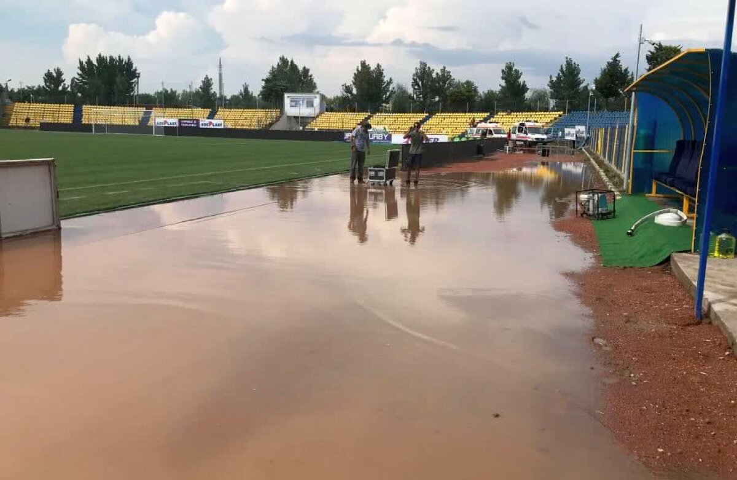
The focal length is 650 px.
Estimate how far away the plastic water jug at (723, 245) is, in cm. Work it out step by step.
Edges: (725, 229), (725, 258)
Real span ≈ 38.3 cm
Span in pixels = 258 − 229 = 29 px
Distance = focal length × real span / span in pixels = 650 × 38.3 / 29 = 858.4 cm
